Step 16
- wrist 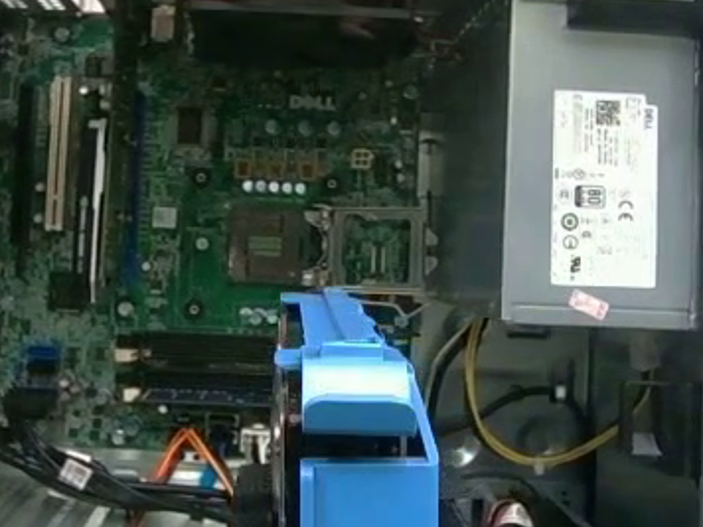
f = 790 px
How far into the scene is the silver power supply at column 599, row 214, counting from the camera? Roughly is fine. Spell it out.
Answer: Thirty-two centimetres
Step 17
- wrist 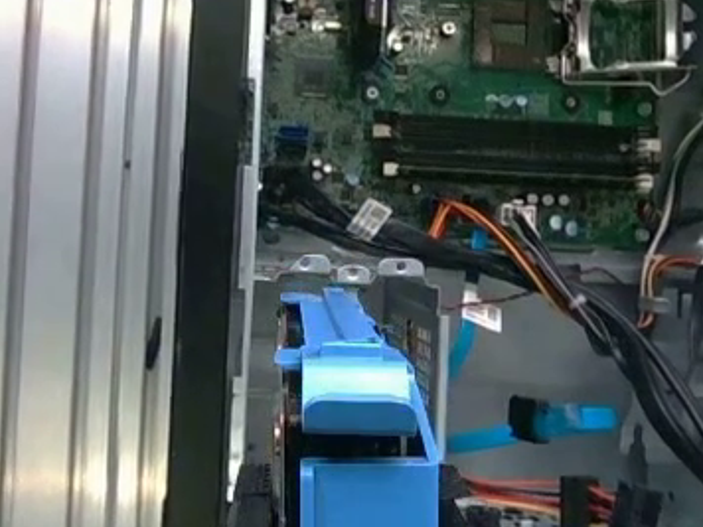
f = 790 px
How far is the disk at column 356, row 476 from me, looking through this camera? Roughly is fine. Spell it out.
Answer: Twelve centimetres
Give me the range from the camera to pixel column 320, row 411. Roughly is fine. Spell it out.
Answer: Eleven centimetres
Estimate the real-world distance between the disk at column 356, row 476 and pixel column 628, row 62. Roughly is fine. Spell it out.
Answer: Thirty-nine centimetres
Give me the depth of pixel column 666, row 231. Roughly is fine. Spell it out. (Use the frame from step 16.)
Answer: Thirty-two centimetres
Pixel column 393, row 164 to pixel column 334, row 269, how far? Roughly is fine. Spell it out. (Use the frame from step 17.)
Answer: Thirteen centimetres
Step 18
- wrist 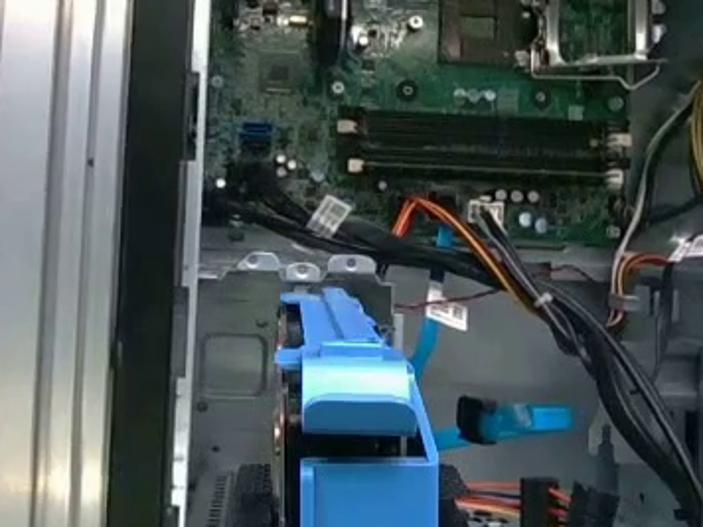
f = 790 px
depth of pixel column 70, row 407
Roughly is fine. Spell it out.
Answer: Forty-three centimetres
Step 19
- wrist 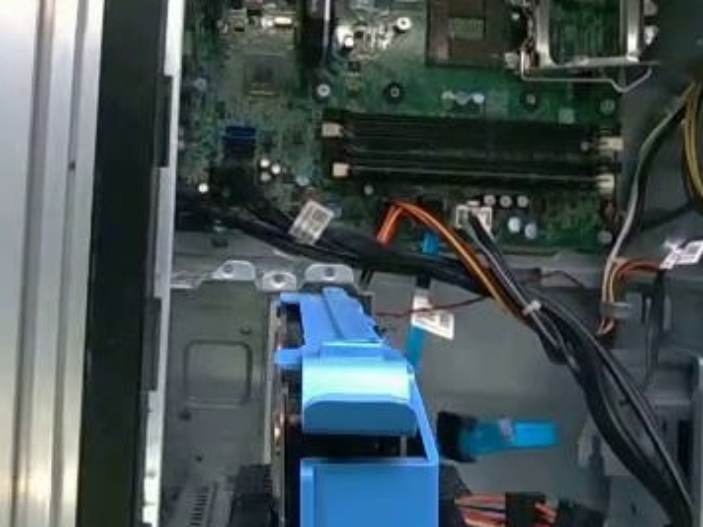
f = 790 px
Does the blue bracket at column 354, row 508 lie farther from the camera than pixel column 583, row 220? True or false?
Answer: False
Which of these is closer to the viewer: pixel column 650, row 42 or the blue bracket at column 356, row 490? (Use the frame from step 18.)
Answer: The blue bracket at column 356, row 490
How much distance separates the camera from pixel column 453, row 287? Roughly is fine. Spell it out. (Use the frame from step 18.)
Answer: Thirty-nine centimetres
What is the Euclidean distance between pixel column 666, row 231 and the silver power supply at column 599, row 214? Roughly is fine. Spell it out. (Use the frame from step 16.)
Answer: Three centimetres
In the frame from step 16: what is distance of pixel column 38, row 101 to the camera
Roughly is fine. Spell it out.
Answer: Forty-two centimetres
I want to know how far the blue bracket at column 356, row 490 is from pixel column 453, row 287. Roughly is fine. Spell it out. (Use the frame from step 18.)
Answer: Twenty-eight centimetres
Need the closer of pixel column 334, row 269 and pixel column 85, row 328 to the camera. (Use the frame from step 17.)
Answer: Pixel column 334, row 269
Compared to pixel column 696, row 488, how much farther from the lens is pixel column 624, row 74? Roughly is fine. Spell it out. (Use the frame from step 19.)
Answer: Thirteen centimetres
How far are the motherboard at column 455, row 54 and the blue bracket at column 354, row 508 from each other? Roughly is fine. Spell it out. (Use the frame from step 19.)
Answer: Thirty-five centimetres
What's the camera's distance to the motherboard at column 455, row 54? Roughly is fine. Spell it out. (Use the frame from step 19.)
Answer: Forty-two centimetres
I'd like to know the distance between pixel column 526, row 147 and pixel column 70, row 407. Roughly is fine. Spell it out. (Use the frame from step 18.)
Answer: Twenty-nine centimetres
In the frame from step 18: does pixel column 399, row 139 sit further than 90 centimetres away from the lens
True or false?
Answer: False
